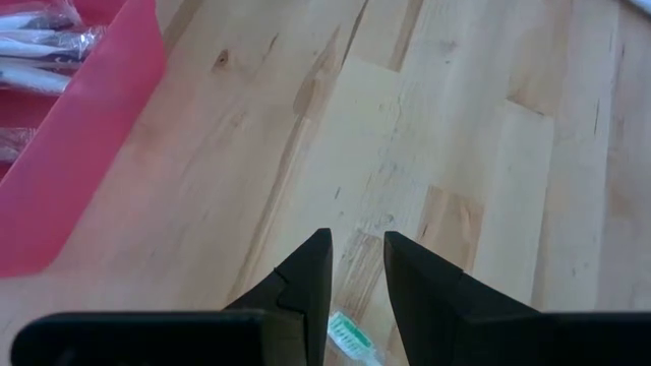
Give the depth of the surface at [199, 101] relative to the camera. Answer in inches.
~9.0 inches.

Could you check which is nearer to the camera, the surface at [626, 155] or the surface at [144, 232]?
The surface at [144, 232].

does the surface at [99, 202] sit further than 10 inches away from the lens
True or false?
False.

